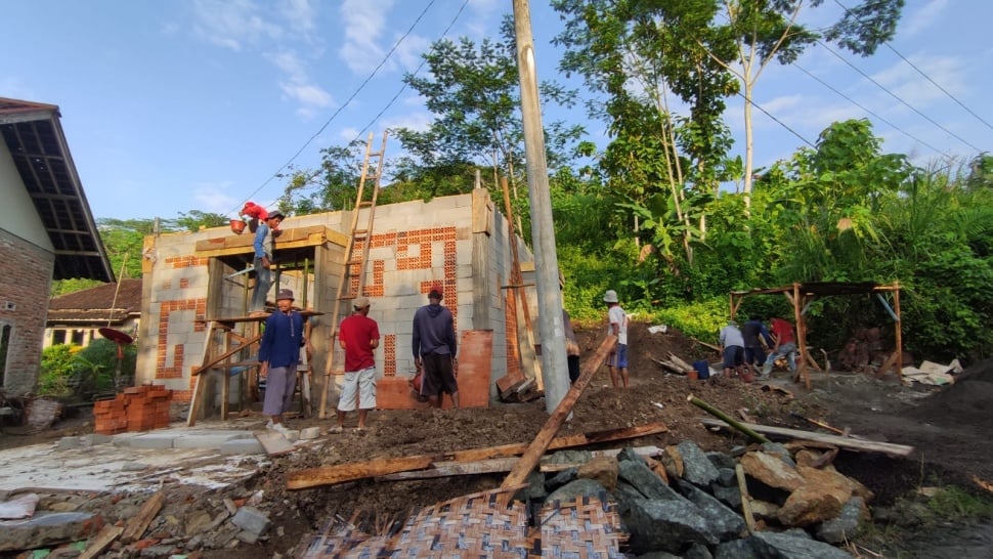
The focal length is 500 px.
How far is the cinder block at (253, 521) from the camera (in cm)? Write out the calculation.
Edges: (235, 512), (267, 529)
Physical size ≈ 26.3 cm
Apparent size = √((267 − 235)² + (529 − 512)²) = 36 px
Distance from the camera = focal length × physical size / apparent size = 500 × 26.3 / 36 = 365.3 cm
